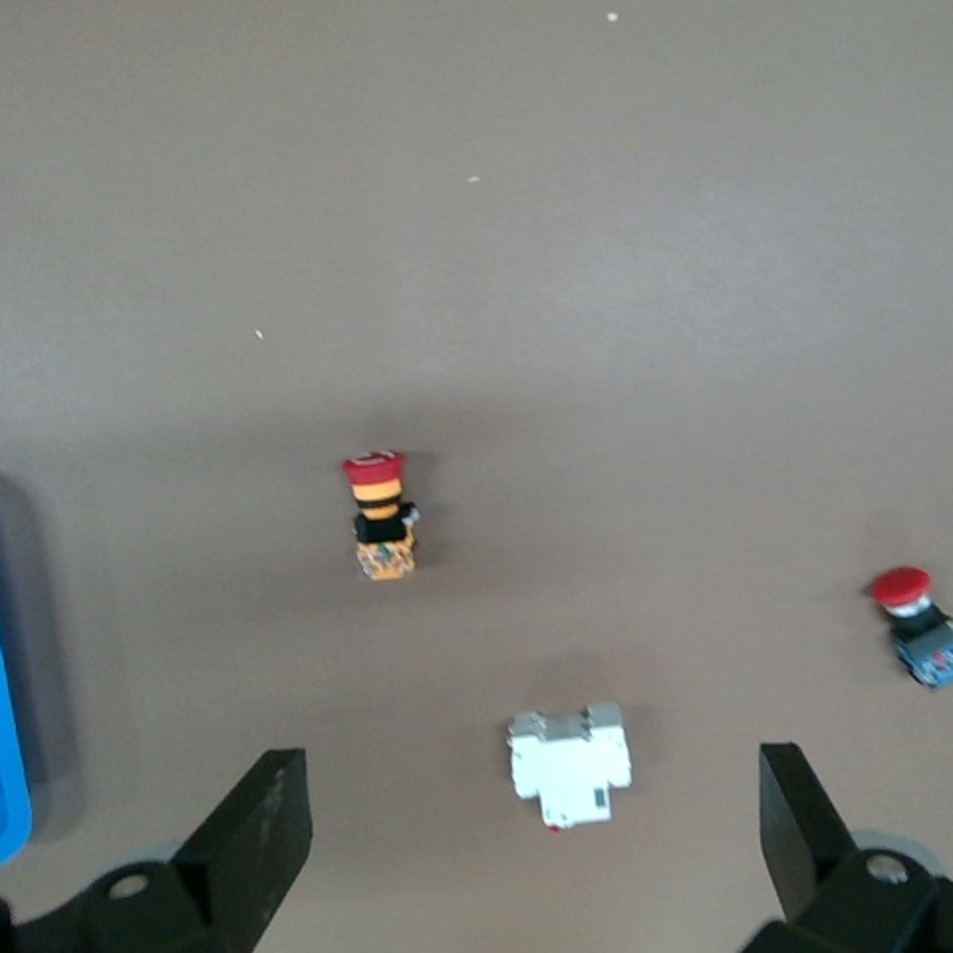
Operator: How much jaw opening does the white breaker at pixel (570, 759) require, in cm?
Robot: 8.0 centimeters
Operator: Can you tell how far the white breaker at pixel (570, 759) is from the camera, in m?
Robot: 0.508 meters
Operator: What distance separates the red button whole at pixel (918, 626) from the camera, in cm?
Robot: 50.9 centimeters
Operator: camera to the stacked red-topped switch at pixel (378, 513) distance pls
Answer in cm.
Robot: 48.3 centimeters
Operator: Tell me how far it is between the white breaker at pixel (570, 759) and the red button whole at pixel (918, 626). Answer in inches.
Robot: 9.7 inches
